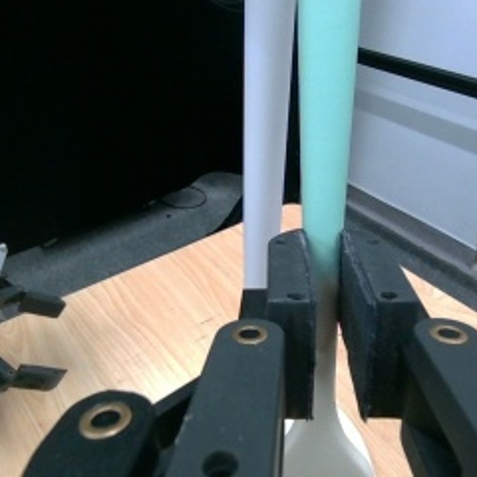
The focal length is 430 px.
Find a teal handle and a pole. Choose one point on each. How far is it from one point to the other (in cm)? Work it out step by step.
Teal handle: at (328, 130), depth ≈ 8.5 cm
Pole: at (267, 130), depth ≈ 17.6 cm
Offset across the image ≈ 2.8 cm
Depth offset = 17.6 - 8.5 = 9.1 cm
Straight-line distance = √(offset across the image² + depth offset²) = √(2.8² + 9.1²) = 9.5 cm
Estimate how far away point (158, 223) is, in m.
1.749
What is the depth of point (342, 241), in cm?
9.8
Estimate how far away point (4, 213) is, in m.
1.382
